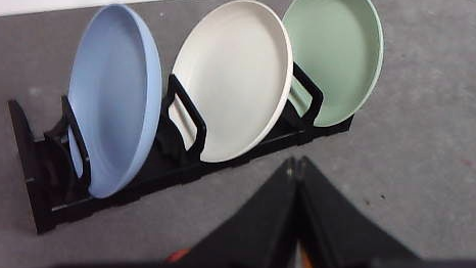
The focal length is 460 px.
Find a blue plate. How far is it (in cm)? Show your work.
Location: (115, 87)
Opposite edges: (115, 4), (115, 191)
Apparent size = 191 - 4 = 187 px
True size ≈ 19.0 cm
Distance = focal length * true size / apparent size = 460 * 19.0 / 187 = 46.7 cm
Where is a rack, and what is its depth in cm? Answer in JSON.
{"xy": [58, 194], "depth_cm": 48.3}
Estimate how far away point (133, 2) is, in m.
0.834
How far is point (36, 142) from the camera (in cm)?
52.1
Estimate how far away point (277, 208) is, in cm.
9.8
